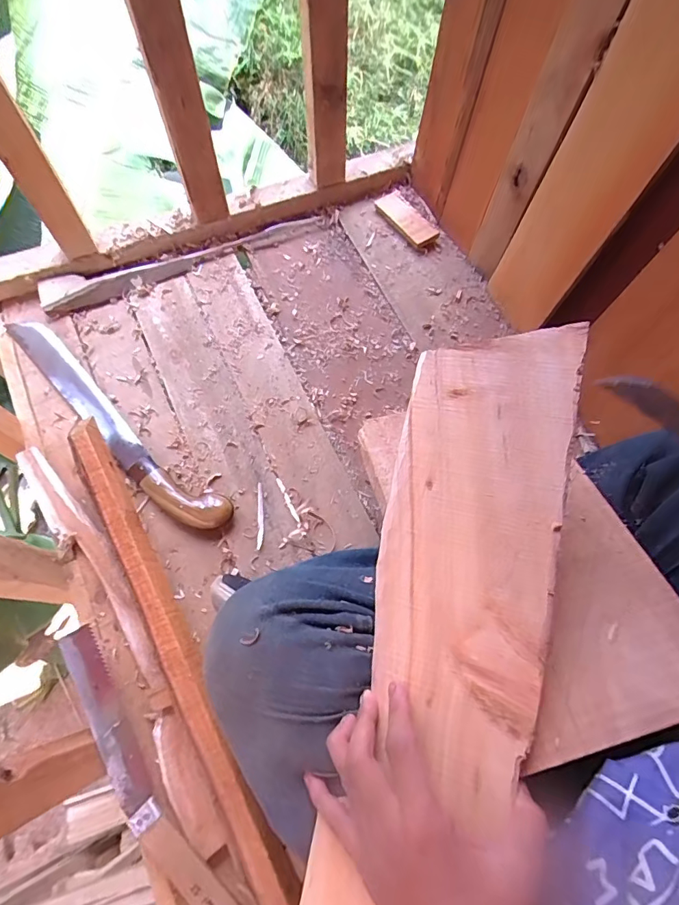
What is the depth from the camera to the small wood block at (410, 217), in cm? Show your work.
Opposite edges: (381, 196), (432, 244)
True size parallel to the image plane ≈ 11.7 cm
Size in the image = √((432 - 381)² + (244 - 196)²) = 70 px
Focal length ≈ 460 px
Depth = focal length × true size / size in the image = 460 × 11.7 / 70 = 76.9 cm
